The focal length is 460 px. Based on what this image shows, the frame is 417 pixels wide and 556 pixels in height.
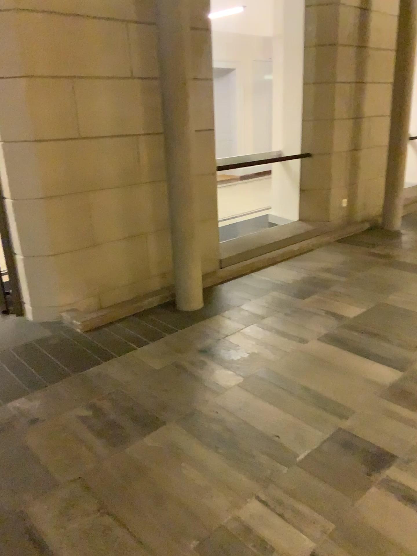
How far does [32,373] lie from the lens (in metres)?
2.75

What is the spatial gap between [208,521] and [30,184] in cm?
245

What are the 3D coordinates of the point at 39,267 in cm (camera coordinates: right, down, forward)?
(-124, -4, 340)

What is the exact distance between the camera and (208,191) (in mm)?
4016

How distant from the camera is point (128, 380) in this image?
2.66 metres

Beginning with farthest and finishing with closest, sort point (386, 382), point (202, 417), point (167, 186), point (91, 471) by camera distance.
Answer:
point (167, 186)
point (386, 382)
point (202, 417)
point (91, 471)

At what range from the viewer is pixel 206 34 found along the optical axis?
13.1 feet

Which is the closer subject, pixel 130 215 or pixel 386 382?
pixel 386 382

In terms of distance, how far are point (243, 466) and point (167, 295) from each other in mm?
2048

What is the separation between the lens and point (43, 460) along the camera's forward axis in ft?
6.72

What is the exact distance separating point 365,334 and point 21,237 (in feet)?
8.21

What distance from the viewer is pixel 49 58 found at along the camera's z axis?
3.03 metres

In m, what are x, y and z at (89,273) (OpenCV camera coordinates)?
(-0.92, 0.01, 3.59)

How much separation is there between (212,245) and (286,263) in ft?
2.75

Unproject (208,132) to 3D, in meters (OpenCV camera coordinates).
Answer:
(0.01, -1.25, 4.12)

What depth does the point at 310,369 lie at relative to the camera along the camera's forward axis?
8.90 ft

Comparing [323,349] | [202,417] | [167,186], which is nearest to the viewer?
[202,417]

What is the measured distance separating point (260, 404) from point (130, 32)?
108 inches

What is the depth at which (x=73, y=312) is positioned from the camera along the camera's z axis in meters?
3.51

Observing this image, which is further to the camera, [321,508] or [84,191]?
[84,191]

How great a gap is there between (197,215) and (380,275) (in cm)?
178

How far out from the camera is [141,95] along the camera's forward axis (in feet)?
11.8

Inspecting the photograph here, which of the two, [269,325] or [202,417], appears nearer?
[202,417]
